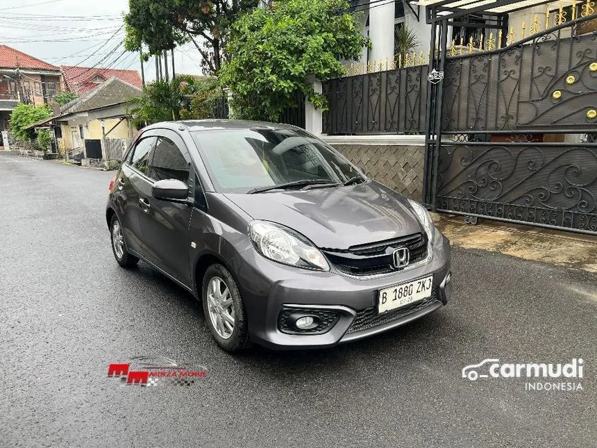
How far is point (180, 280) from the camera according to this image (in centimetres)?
366

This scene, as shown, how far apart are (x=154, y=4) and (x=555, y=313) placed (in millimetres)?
15958

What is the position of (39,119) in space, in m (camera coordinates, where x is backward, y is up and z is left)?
(-45.59, 10.53, 26.05)

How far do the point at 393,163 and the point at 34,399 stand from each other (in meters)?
6.44

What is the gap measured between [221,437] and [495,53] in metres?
5.90

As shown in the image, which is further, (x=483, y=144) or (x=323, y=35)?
(x=323, y=35)

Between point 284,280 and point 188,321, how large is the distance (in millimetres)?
1388

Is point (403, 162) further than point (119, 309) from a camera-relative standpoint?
Yes

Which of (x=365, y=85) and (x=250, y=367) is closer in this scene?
(x=250, y=367)

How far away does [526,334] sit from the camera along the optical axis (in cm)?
333

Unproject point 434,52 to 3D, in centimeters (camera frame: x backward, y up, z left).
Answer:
(-674, 255, -202)

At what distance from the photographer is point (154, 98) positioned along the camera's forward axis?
53.7ft

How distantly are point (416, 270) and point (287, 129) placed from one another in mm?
2099

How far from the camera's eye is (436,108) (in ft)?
22.4

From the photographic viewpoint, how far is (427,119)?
691 centimetres

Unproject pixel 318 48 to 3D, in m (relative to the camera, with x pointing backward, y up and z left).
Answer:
(-8.55, 3.29, -0.39)

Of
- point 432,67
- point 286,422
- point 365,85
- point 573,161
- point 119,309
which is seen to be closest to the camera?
point 286,422

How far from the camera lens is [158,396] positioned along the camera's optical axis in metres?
2.71

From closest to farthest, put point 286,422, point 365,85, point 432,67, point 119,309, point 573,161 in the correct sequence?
point 286,422 → point 119,309 → point 573,161 → point 432,67 → point 365,85

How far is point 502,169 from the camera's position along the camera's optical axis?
612 cm

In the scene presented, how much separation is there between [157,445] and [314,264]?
128 centimetres

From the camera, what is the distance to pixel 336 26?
9.13 metres

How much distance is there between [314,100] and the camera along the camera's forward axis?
29.2 ft
